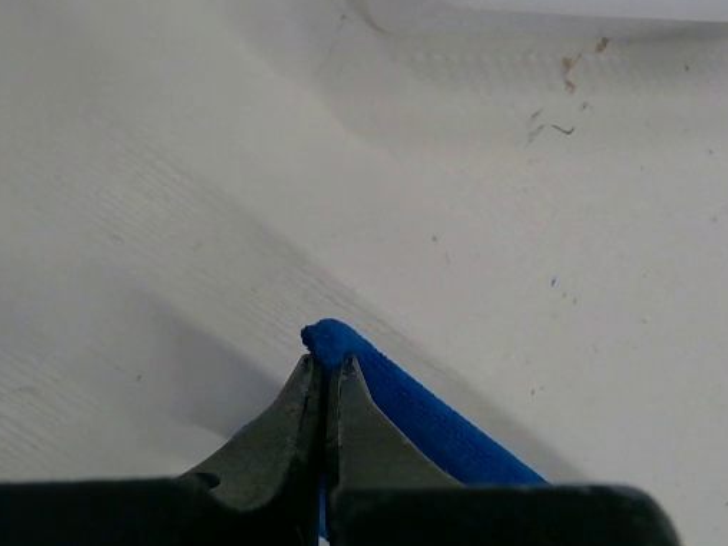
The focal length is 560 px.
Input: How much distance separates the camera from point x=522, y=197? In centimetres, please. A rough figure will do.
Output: 32
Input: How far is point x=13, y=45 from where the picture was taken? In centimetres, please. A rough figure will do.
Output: 24
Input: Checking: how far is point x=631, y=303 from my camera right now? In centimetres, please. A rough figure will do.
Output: 33
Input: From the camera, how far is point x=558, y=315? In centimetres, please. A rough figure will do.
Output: 32
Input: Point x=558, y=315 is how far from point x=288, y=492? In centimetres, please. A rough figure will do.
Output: 28
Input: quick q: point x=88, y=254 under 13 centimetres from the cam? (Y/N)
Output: N
